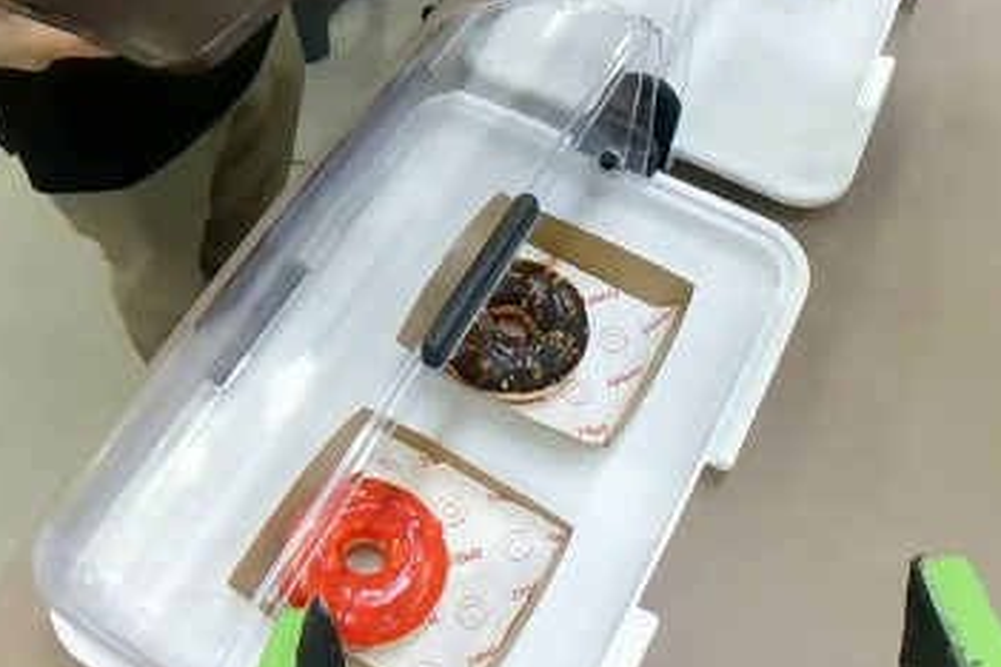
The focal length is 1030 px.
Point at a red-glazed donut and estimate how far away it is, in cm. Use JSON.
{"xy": [377, 608], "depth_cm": 54.0}
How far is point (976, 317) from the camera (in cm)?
75.3
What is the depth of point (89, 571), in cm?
55.2
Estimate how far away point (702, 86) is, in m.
0.835
